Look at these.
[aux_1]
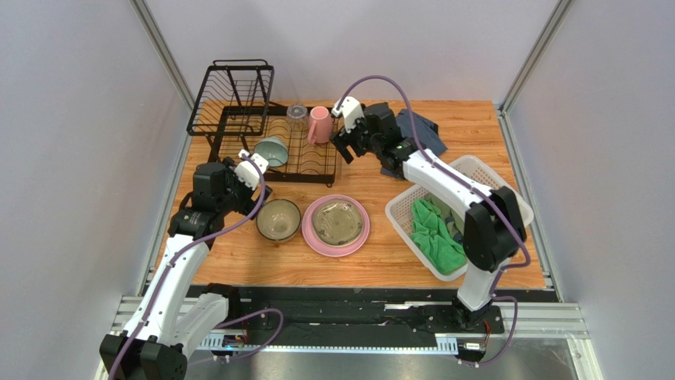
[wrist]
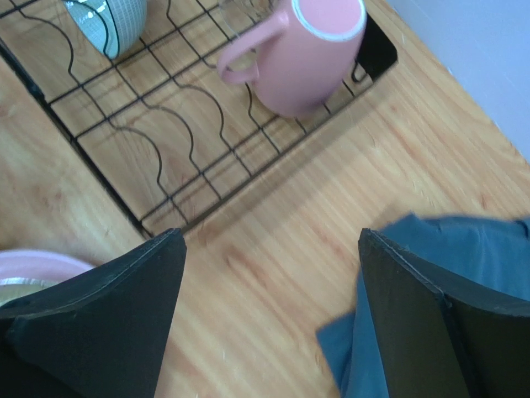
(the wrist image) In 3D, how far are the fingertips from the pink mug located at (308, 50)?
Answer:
Estimated at 180mm.
